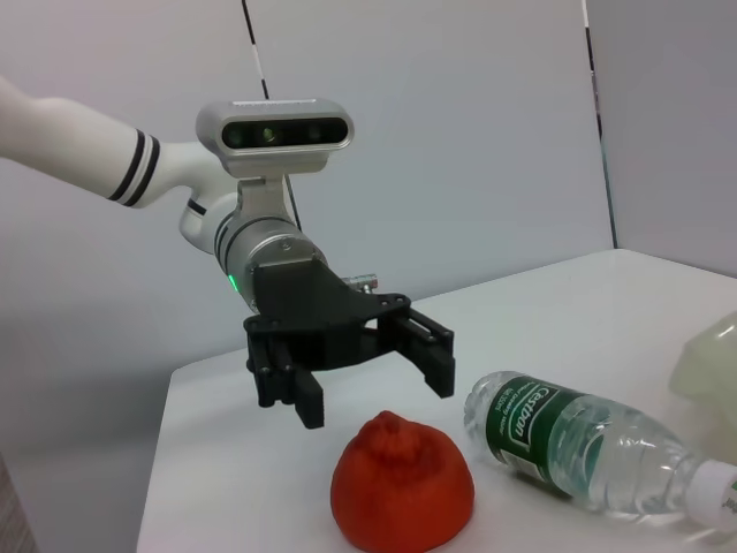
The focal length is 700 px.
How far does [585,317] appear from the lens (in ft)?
2.348

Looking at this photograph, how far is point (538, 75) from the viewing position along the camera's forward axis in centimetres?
87.8

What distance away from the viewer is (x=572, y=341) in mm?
662

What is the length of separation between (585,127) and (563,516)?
614 millimetres

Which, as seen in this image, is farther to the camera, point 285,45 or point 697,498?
point 285,45

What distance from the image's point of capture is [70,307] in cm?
81.2

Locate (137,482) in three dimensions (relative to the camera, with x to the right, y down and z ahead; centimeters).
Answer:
(-29.5, 25.2, 86.9)

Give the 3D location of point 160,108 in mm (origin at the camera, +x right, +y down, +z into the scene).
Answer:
(-247, -194, 805)

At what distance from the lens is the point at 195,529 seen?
1.580ft

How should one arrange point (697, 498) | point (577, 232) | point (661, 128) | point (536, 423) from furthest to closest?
point (577, 232), point (661, 128), point (536, 423), point (697, 498)

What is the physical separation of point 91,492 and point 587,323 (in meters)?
0.622

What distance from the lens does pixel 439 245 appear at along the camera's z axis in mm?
913

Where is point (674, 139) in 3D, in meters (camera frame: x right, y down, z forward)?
(0.328, -0.153, 0.776)

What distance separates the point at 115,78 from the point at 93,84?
0.025 m

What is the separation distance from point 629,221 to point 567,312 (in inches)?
8.90

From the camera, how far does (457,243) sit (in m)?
0.915

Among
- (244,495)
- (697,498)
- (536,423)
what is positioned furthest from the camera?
(244,495)

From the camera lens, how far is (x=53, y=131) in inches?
19.05

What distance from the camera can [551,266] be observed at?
919mm

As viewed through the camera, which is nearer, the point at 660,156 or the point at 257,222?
the point at 257,222

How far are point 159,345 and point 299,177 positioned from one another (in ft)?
0.866

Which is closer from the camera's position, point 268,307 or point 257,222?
point 268,307

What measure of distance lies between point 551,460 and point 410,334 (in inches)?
4.54
